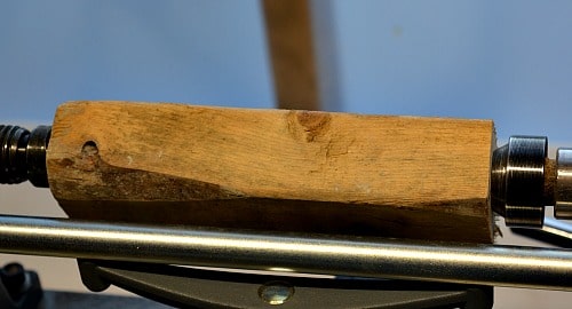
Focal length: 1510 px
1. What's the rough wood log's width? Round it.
2 in
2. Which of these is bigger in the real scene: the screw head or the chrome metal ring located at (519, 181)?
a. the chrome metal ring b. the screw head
a
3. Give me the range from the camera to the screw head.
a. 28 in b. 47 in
a
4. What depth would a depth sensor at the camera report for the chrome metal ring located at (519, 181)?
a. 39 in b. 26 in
b
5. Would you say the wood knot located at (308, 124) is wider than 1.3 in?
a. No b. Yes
a
